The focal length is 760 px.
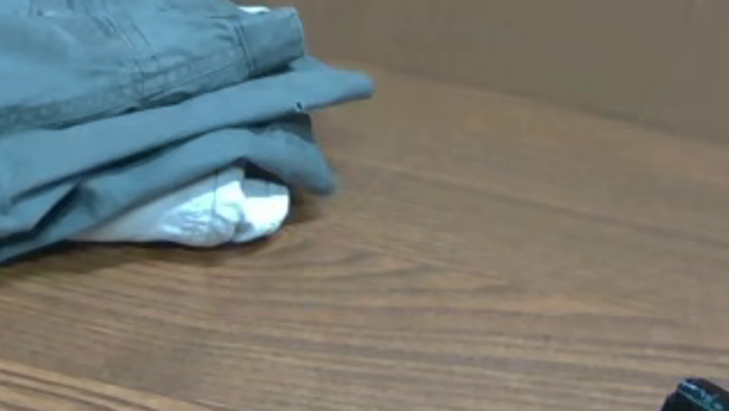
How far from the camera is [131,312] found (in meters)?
0.332

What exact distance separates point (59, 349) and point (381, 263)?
0.551 feet

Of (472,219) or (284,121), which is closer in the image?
(284,121)

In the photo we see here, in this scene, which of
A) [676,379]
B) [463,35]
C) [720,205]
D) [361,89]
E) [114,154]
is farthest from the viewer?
[463,35]

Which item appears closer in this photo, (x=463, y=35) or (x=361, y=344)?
(x=361, y=344)

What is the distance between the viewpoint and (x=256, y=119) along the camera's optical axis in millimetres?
375

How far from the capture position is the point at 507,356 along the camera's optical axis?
14.44 inches

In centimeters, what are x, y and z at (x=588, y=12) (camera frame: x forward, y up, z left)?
(57.8, 14.7, -16.9)

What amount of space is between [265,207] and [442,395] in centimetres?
12.2

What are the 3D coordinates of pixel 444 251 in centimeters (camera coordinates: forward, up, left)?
(42.4, -2.5, -4.3)

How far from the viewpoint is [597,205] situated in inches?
19.82

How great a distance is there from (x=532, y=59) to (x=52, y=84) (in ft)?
1.264

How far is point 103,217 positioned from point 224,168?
0.060 metres

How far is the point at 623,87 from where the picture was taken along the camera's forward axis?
0.613 m

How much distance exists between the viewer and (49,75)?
35.4cm

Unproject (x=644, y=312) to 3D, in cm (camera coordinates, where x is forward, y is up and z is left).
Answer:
(41.9, -5.6, -14.8)

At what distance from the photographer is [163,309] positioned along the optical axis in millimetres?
338

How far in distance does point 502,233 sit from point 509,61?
20.5cm

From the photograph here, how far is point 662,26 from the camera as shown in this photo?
58.1 centimetres

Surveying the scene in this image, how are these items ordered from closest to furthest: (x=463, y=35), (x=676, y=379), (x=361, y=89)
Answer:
(x=676, y=379)
(x=361, y=89)
(x=463, y=35)

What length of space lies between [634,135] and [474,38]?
0.148m

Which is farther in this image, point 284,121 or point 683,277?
point 683,277

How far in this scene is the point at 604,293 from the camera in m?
0.424
